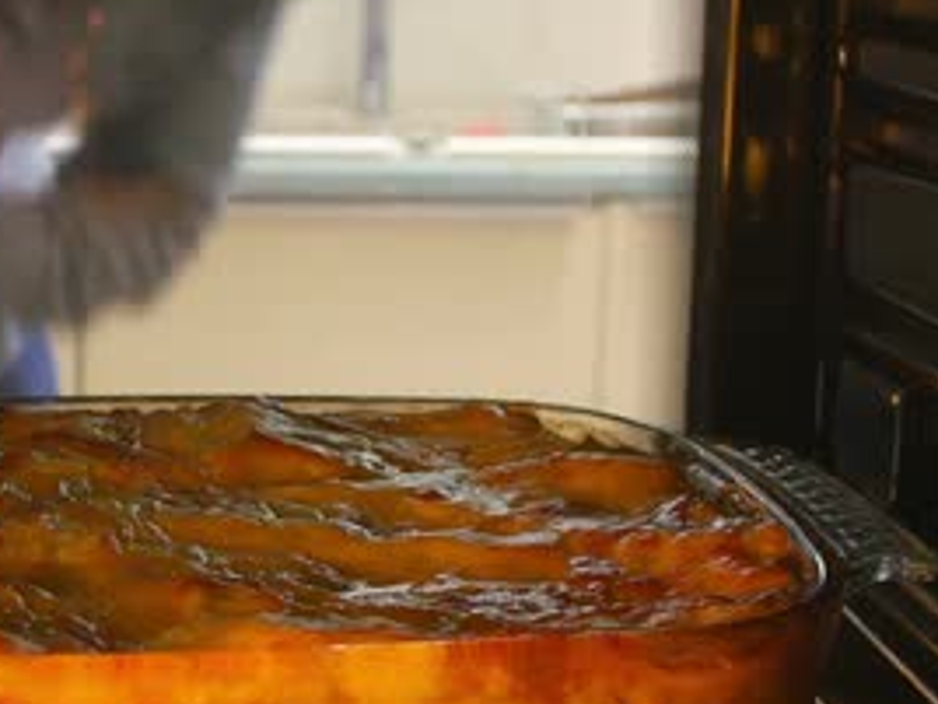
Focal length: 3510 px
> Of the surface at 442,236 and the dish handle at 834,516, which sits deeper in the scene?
The surface at 442,236.
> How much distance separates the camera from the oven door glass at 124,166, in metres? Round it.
1.12 m.
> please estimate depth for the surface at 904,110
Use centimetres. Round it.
101 cm.
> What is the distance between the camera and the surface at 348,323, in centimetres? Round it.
114 cm.
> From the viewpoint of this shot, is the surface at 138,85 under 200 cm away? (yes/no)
Yes.
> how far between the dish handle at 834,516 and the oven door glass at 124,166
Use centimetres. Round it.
28 cm.
